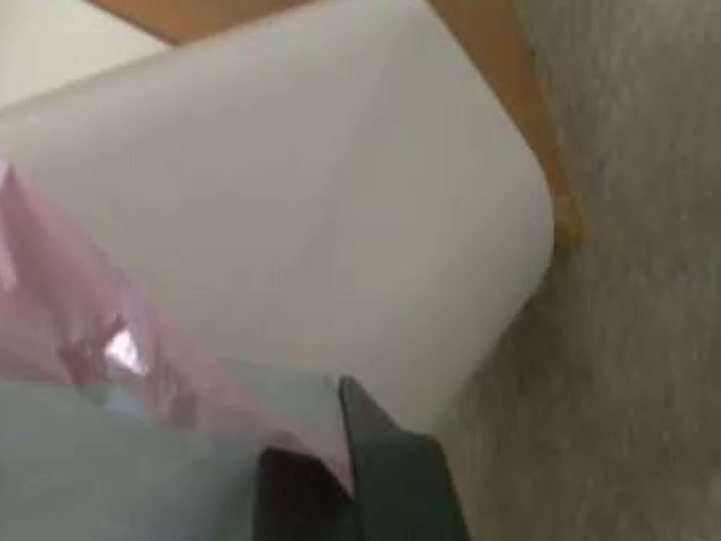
- the surface at [586, 166] depth: 50.9 centimetres.
- the surface at [582, 27] depth: 53.0 centimetres.
- the surface at [487, 406] depth: 53.8 centimetres.
- the surface at [581, 464] depth: 47.7 centimetres.
